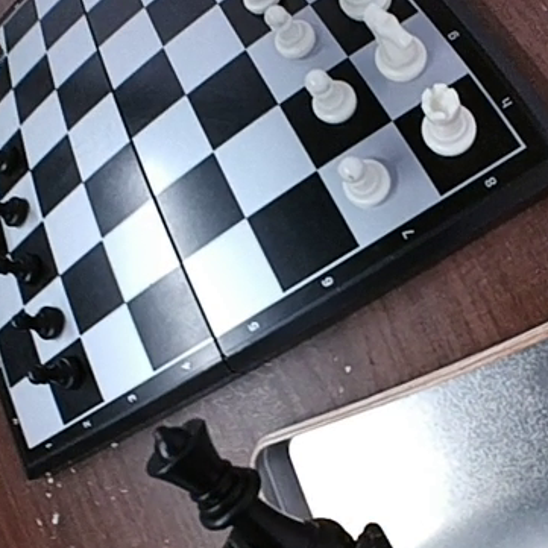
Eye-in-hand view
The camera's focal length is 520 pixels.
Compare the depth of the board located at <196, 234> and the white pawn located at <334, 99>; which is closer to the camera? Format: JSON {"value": "white pawn"}
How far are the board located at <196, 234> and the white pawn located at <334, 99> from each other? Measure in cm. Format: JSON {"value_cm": 7.3}
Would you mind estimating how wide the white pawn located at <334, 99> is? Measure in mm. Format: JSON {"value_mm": 14}
